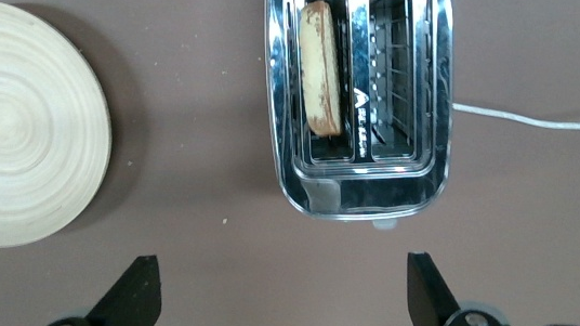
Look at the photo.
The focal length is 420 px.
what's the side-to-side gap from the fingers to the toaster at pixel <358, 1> I'd say 2.0 in right.
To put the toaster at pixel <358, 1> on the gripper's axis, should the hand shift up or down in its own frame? Move the gripper up.
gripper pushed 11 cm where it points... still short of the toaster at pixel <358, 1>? Yep.
